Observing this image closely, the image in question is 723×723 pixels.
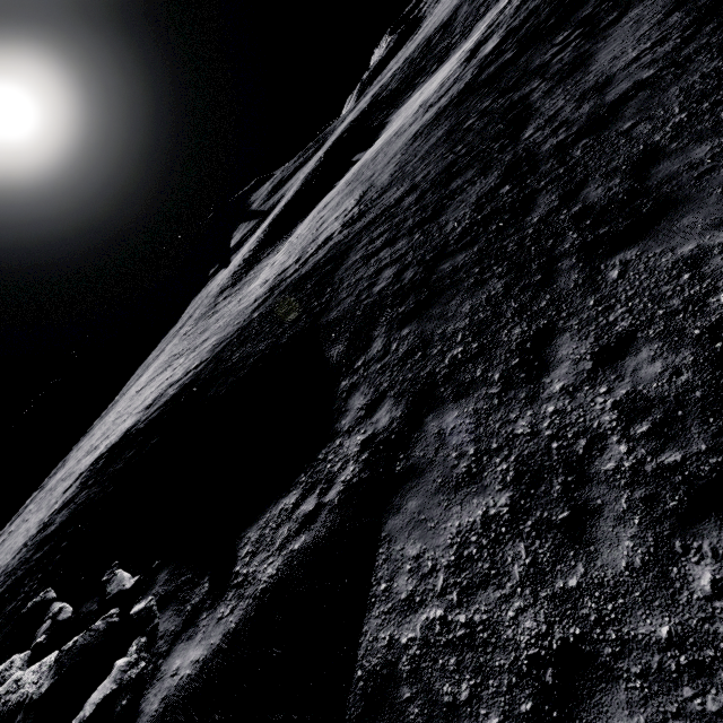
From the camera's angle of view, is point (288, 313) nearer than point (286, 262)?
Yes

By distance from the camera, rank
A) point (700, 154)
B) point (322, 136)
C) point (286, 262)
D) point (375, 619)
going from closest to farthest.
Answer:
point (375, 619) < point (700, 154) < point (286, 262) < point (322, 136)

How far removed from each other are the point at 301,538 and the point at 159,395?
12522mm

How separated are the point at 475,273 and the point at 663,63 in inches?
248

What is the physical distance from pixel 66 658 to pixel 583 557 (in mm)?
9545

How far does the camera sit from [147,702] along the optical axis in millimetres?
5883

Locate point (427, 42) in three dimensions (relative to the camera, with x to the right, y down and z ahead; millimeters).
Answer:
(8015, -38706, 43844)

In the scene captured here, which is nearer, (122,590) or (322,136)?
(122,590)

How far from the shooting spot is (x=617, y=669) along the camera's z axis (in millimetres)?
3139

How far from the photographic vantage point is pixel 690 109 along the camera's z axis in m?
6.55

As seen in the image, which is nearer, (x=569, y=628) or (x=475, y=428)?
(x=569, y=628)

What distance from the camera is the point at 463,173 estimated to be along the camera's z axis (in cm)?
1113

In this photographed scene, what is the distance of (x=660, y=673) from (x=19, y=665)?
38.4ft

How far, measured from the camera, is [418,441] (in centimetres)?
610

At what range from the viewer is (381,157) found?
65.3 ft

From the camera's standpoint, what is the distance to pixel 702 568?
125 inches

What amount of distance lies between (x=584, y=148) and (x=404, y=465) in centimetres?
783

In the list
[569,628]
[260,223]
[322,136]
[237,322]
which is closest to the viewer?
[569,628]

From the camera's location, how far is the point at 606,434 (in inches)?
170

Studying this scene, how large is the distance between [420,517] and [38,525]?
682 inches

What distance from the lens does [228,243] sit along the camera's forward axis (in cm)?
6066

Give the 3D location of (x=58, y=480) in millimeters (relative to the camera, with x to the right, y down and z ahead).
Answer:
(-16585, 6516, 19766)

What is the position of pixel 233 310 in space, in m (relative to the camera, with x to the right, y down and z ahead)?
(-7.04, -2.82, 19.84)
